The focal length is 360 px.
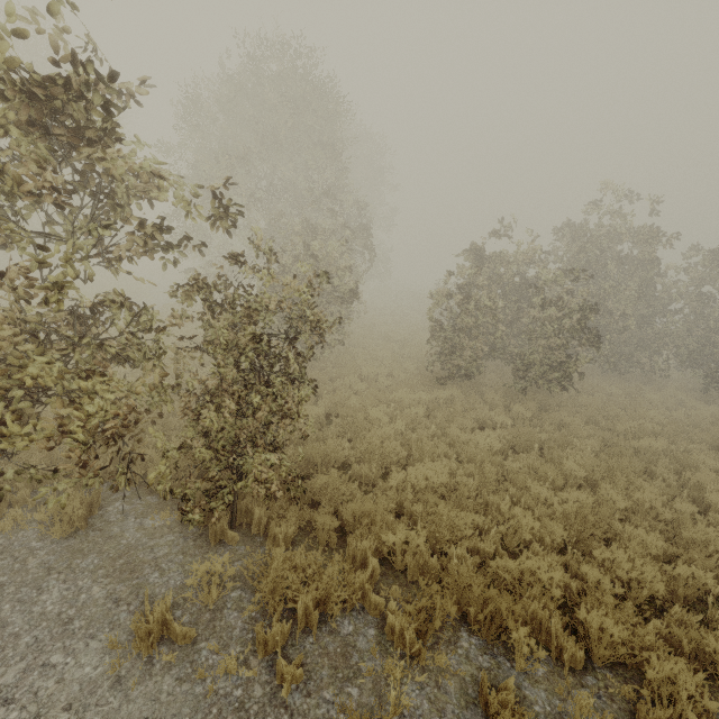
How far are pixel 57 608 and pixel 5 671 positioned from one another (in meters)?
0.59

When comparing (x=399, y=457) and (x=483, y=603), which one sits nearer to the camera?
(x=483, y=603)

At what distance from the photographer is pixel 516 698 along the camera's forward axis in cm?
349

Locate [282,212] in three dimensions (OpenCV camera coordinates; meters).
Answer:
(-3.38, -6.44, 15.80)

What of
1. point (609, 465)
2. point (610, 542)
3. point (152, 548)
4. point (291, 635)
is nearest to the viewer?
point (291, 635)

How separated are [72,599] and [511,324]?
13.7 m

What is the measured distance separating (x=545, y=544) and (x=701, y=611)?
80.2 inches

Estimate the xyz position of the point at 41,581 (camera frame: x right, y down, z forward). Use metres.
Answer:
(-3.56, 2.48, 4.02)

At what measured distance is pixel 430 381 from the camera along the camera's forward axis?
12391 millimetres

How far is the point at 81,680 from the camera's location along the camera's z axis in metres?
3.20

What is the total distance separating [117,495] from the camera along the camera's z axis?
5.46 metres

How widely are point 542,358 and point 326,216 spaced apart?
1341cm

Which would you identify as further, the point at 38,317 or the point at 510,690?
the point at 38,317

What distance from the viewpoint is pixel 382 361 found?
46.1ft

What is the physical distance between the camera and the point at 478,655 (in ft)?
12.6

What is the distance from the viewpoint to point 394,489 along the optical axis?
20.1 ft

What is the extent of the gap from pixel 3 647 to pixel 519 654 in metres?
5.00

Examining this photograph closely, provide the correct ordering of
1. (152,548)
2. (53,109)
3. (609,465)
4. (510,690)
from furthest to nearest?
1. (609,465)
2. (152,548)
3. (510,690)
4. (53,109)

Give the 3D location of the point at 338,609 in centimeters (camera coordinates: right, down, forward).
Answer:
(-23, 274, 393)

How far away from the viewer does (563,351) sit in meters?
11.3

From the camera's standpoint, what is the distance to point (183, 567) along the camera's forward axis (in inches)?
173

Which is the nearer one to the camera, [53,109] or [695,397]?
[53,109]

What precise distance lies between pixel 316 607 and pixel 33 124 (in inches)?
210
